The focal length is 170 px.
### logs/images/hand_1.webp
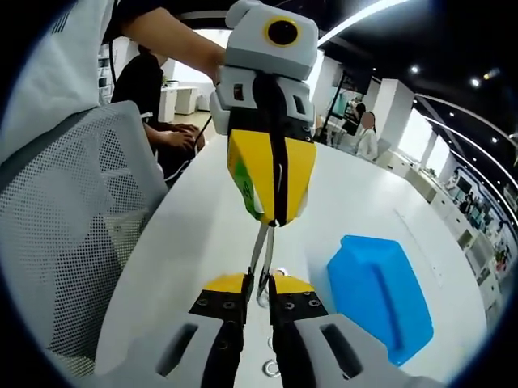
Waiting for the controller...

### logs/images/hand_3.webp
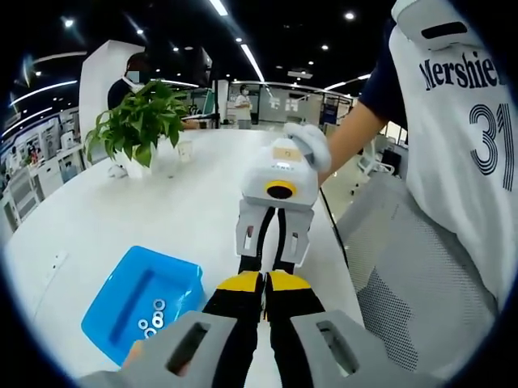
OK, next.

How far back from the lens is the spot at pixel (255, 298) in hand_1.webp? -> It's roughly 0.152 m from the lens.
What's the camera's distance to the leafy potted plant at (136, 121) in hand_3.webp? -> Somewhere near 0.349 m.
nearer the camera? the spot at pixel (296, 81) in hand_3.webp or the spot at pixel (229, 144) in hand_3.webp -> The spot at pixel (229, 144) in hand_3.webp is nearer.
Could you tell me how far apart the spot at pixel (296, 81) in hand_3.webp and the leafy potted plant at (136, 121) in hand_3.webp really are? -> It comes to 6.079 m.
